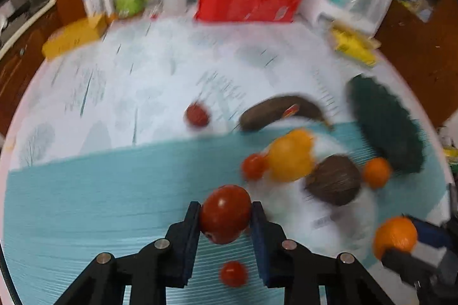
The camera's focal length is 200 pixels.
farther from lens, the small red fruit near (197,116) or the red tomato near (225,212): The small red fruit
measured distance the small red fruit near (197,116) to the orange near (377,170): 0.262m
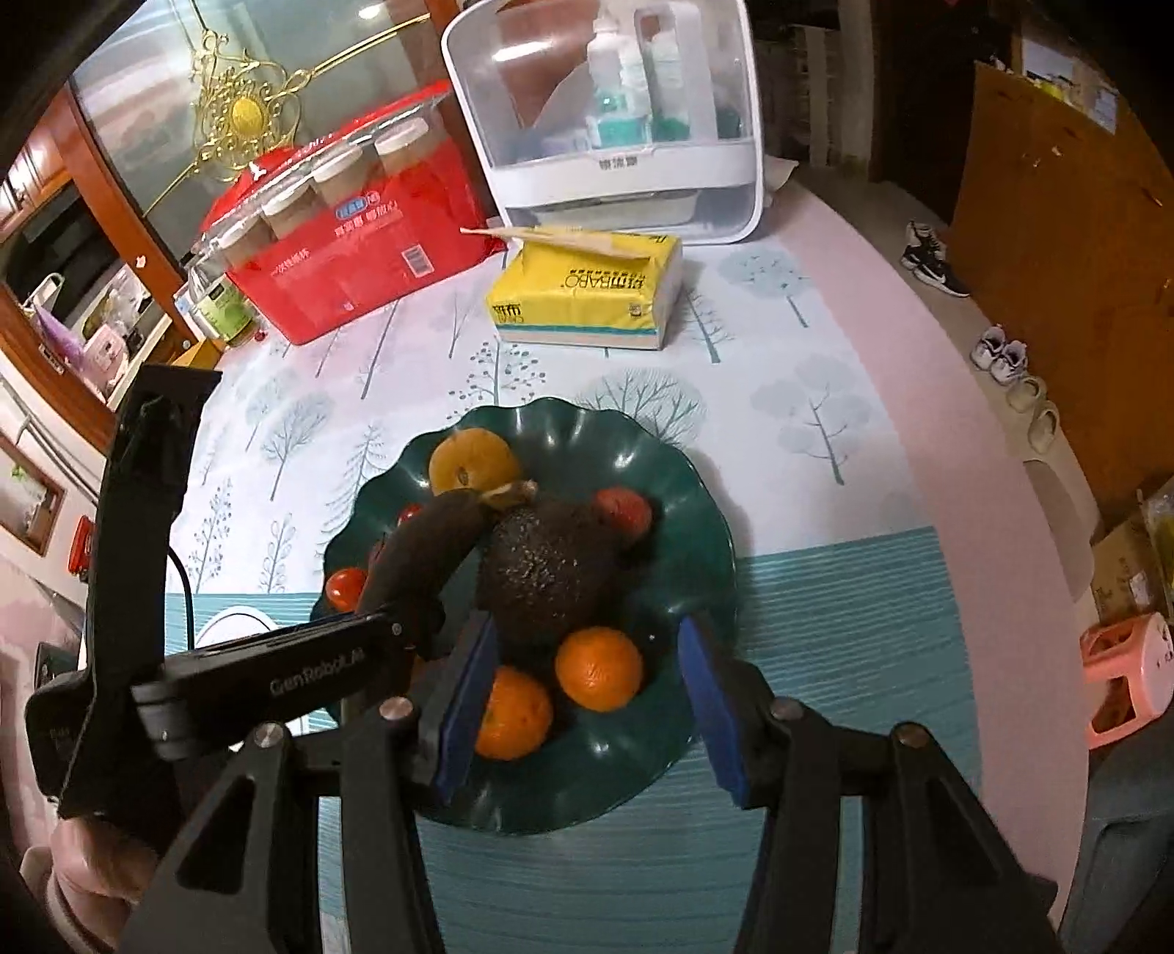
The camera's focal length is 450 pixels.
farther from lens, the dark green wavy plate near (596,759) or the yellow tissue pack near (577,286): The yellow tissue pack
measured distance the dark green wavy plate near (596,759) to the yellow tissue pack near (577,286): 0.283m
